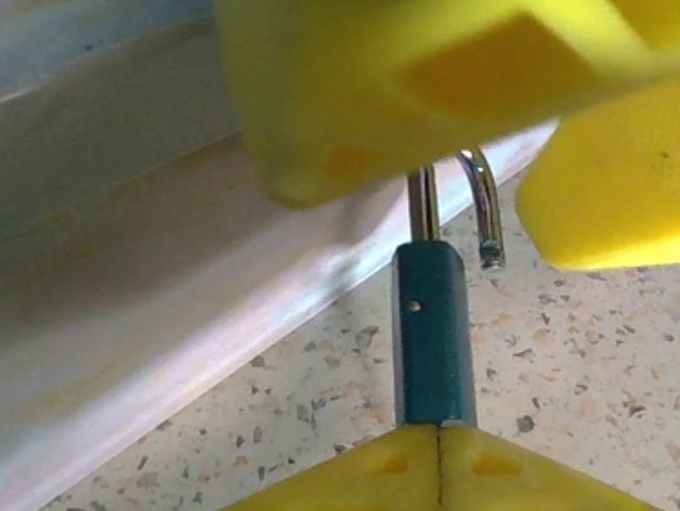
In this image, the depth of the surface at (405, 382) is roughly 3.8 inches.
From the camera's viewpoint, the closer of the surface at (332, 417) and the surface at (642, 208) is the surface at (642, 208).
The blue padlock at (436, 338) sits 4.0 inches from the camera.
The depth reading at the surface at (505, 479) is 3.0 inches.
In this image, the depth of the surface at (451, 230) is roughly 6.5 inches.
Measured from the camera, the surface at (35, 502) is 5.0 inches away.
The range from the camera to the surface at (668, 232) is 3.5 inches.
